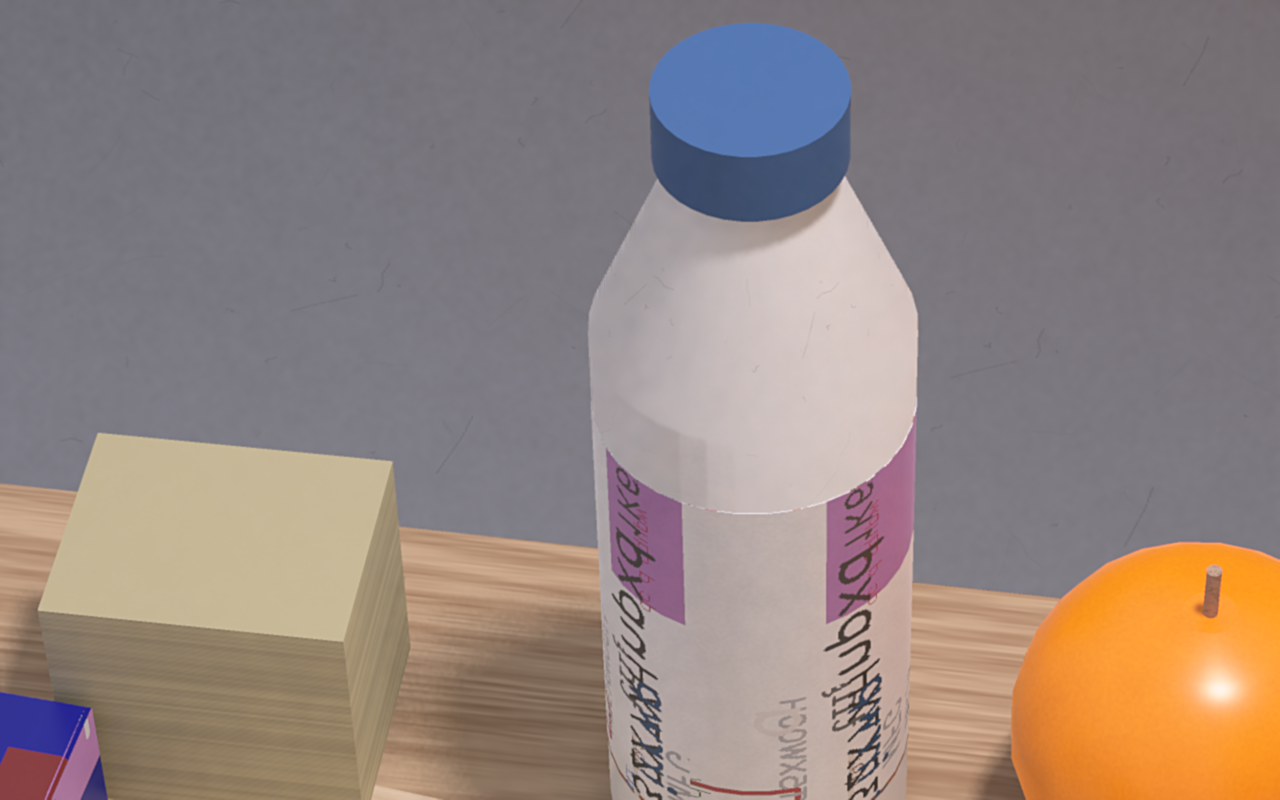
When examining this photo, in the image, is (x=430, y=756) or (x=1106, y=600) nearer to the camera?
(x=1106, y=600)

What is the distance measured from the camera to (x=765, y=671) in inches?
27.90

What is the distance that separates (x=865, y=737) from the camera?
0.731 meters

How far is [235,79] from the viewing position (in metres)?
2.102

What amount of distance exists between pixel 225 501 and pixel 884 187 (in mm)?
1303

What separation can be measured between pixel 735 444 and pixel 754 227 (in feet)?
0.118

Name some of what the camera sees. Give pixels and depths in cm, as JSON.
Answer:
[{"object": "block", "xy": [230, 619], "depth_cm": 73.3}]

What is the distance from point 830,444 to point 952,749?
117mm

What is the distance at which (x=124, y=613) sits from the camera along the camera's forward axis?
735 millimetres

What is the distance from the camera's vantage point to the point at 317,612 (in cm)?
73.4

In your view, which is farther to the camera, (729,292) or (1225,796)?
(1225,796)

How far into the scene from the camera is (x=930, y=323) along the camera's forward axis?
77.69 inches

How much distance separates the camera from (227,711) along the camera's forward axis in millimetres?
747

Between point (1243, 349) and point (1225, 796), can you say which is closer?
point (1225, 796)

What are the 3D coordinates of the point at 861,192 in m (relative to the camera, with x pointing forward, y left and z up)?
(2.035, -0.102, 0.096)

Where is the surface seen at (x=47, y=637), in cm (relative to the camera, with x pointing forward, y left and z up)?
(74.1, 9.9, -4.0)

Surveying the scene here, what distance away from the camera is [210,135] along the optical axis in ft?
6.807

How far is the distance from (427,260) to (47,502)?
46.88 inches
